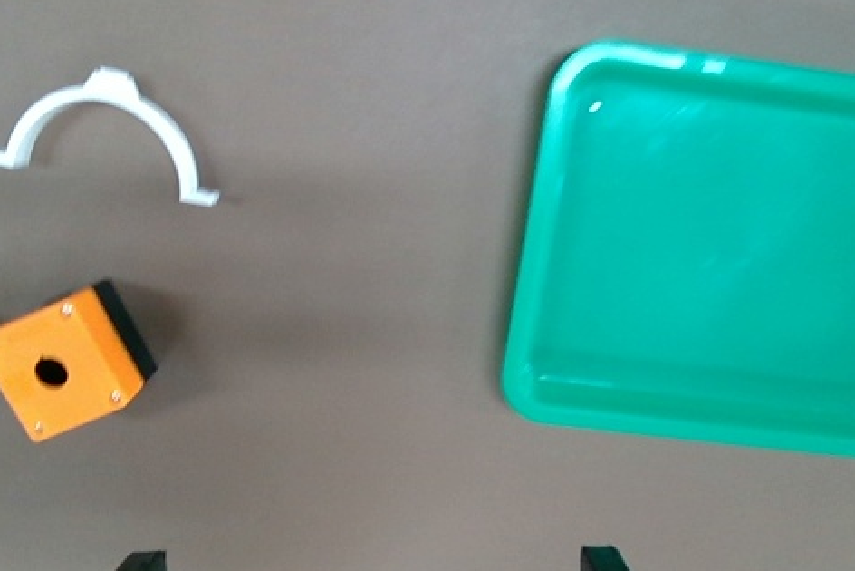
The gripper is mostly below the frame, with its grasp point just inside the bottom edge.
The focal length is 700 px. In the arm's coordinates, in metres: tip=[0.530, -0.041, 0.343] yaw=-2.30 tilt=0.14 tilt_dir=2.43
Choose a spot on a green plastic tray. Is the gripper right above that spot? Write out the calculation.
Green plastic tray: pixel (761, 249)
Where the gripper would land: (398, 263)
Gap right in the picture: about 0.262 m
Gap up in the picture: about 0.007 m
Picture right, in the arm's axes = (cos(yaw), sin(yaw)) = (cos(-2.30), sin(-2.30)) = (-0.666, -0.746)
Picture up, in the arm's axes = (-sin(yaw), cos(yaw)) = (0.746, -0.666)
Move = gap right * picture right + gap up * picture up = 0.262 * (-0.666, -0.746) + 0.007 * (0.746, -0.666) = (-0.169, -0.200) m
Goal = tip + move = (0.530, -0.041) + (-0.169, -0.200) = (0.361, -0.241) m
Distance to move = sqrt((-0.169)^2 + (-0.200)^2) = 0.262 m
Lined up (within 0.02 m)? 0.262 >= 0.02, so no
